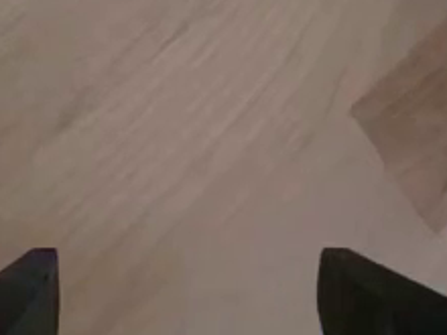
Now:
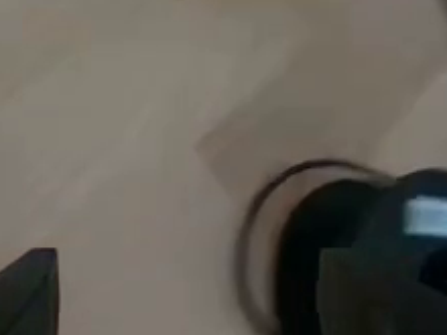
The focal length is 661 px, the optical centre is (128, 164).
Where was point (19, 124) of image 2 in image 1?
[169, 82]
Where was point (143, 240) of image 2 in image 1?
[292, 209]
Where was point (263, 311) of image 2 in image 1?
hidden
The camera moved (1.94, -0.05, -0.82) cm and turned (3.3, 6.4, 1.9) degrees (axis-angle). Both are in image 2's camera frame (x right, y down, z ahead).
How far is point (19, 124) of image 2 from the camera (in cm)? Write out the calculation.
In image 1: (169, 82)
Lens distortion: small
Without the rotation = (169, 82) rotated by (-3.3, -6.4, -1.9) degrees = (93, 120)
Parallax in x = 93 - 19 = 74 px
Pixels from centre = 93 - 128 = -35 px
Depth = (focal length * move right - pixels from centre * move ahead) / parallax = (661 * 1.94 - (-35) * (-0.82)) / 74 = (1282.34 - 28.7) / 74 = 1253.64 / 74 = 16.9 cm
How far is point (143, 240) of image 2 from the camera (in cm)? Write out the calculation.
In image 1: (292, 209)
Lens distortion: small
Without the rotation = (292, 209) rotated by (-3.3, -6.4, -1.9) degrees = (218, 242)
Parallax in x = 218 - 143 = 75 px
Pixels from centre = 218 - 128 = 90 px
Depth = (focal length * move right - pixels from centre * move ahead) / parallax = (661 * 1.94 - 90 * (-0.82)) / 75 = (1282.34 - (-73.8)) / 75 = 1356.14 / 75 = 18.1 cm
